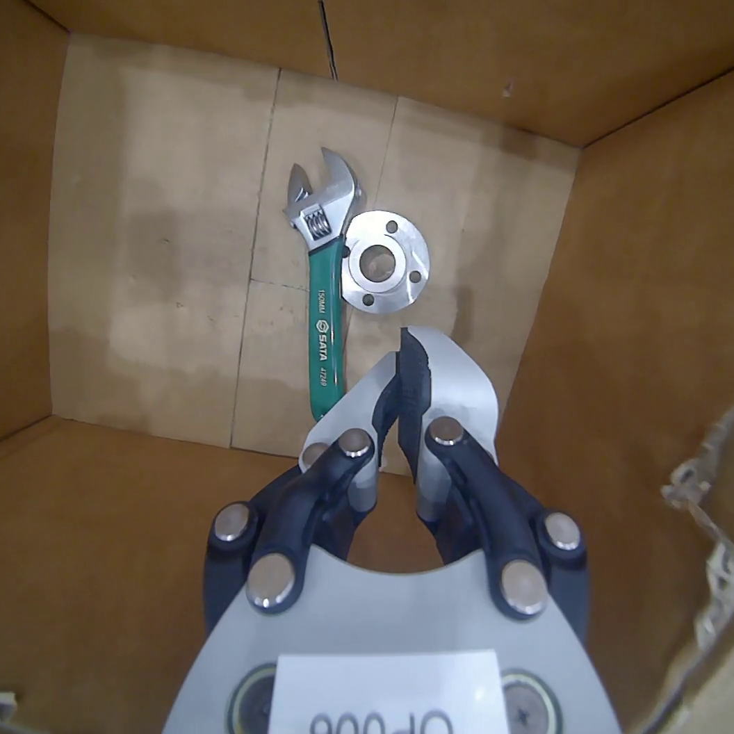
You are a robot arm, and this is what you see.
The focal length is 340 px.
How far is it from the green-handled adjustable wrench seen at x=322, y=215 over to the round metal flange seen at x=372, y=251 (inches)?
1.2 inches.

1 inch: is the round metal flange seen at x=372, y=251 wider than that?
Yes.

